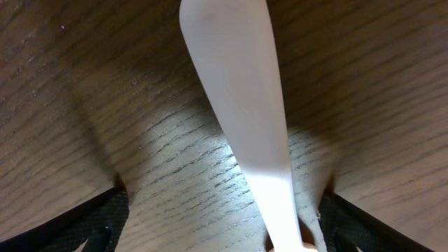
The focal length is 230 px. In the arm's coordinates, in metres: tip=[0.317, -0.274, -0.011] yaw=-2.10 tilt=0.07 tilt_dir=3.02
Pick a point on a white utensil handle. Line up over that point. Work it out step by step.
White utensil handle: at (226, 26)
Where the gripper would land: (221, 204)
Offset right in the image ≈ 0.001 m
Offset up in the image ≈ 0.070 m
Image right, in the arm's axes = (cos(yaw), sin(yaw)) = (cos(-2.10), sin(-2.10)) = (-0.505, -0.863)
Image up, in the arm's axes = (-sin(yaw), cos(yaw)) = (0.863, -0.505)
Move = offset right × image right + offset up × image up = 0.001 × (-0.505, -0.863) + 0.070 × (0.863, -0.505) = (0.060, -0.036) m
Goal = tip + move = (0.317, -0.274) + (0.060, -0.036) = (0.377, -0.310) m
Length of the move = √(0.060² + (-0.036)²) = 0.070 m
Lined up before moving (within 0.02 m)? 0.070 ≥ 0.02, so no
